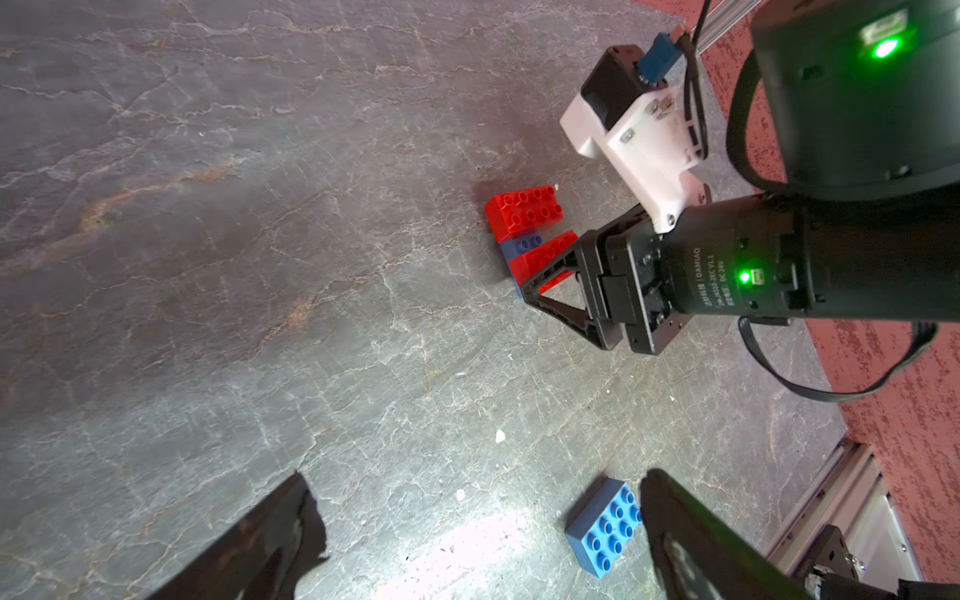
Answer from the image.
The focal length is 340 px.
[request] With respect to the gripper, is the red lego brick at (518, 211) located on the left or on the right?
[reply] Right
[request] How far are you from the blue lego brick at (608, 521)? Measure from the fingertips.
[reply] 8.9in
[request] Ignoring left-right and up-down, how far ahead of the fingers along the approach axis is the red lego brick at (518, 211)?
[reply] 8.4in
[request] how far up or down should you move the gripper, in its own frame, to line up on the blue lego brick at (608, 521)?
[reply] 7.0in down
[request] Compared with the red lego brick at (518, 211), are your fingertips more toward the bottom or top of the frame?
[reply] Bottom
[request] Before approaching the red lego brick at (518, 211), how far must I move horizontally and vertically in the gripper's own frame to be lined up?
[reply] 1.3in right, 0.9in up
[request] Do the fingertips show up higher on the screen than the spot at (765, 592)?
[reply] Yes
